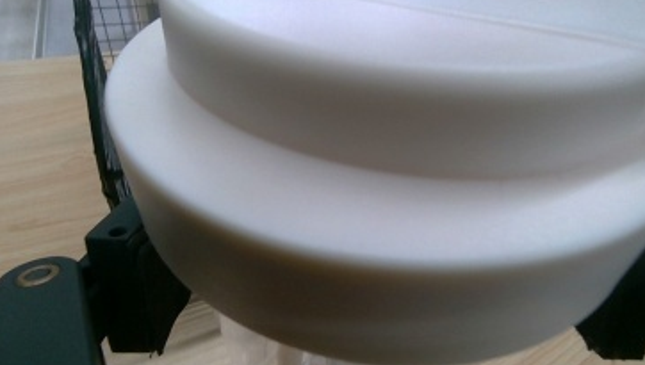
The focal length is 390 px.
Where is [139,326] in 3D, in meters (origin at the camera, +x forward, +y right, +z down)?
(0.076, -0.036, 0.029)

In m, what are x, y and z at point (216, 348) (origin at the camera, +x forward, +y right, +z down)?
(0.203, -0.056, 0.087)

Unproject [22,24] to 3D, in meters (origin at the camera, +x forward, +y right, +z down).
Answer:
(1.847, -1.471, -0.777)

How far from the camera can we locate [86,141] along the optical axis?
0.31 m

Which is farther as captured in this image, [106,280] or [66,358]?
[106,280]

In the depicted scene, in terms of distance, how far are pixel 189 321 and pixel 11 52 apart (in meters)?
2.02

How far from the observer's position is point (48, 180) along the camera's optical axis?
272 mm

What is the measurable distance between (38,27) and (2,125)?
2.03 meters

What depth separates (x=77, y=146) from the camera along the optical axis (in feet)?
0.99

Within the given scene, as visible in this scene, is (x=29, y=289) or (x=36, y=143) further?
(x=36, y=143)

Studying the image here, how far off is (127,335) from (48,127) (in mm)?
314

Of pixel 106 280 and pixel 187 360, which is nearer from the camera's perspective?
pixel 106 280

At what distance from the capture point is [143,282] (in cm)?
7.3

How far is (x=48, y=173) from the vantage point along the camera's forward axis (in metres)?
0.28

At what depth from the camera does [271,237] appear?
2.09 inches

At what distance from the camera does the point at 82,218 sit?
25.2 centimetres

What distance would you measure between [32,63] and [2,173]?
0.17 meters

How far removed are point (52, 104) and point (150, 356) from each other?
26.3 cm

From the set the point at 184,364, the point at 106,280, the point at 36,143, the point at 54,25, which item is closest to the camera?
the point at 106,280

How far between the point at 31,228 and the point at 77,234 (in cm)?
3.0

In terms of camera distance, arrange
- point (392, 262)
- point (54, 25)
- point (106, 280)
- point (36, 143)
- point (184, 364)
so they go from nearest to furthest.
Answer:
point (392, 262), point (106, 280), point (184, 364), point (36, 143), point (54, 25)

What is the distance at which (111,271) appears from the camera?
0.07m

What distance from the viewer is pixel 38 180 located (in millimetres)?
271
